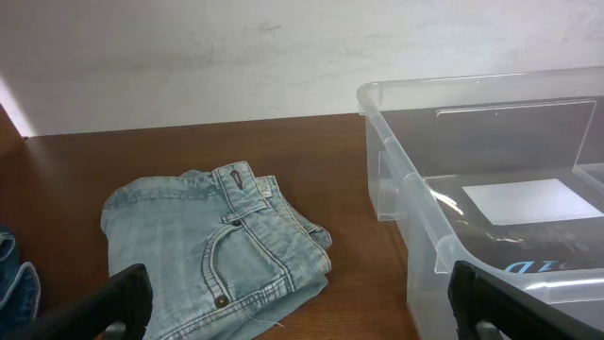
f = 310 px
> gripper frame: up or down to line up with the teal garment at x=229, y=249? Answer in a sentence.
It's down.
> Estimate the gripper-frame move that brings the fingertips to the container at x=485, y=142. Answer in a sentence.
You'd move 228 millimetres right, 63 millimetres down and 287 millimetres forward.
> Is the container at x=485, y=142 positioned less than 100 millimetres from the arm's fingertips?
No.
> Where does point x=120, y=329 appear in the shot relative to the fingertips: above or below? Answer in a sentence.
In the shot, point x=120, y=329 is below the fingertips.
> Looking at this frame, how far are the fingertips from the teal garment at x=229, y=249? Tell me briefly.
Roughly 208 millimetres.
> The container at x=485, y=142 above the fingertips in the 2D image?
Yes.
